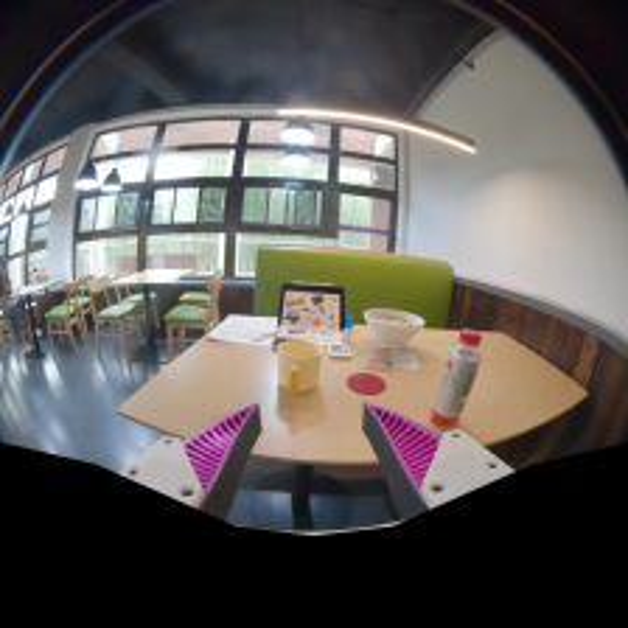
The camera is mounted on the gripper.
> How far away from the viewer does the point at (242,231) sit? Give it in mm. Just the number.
3055
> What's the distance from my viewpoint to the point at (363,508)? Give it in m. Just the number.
0.820
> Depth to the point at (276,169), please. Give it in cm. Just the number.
290.7
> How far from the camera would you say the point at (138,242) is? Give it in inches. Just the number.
105.9
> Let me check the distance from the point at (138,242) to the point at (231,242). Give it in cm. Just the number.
143.1
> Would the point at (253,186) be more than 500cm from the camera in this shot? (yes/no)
No
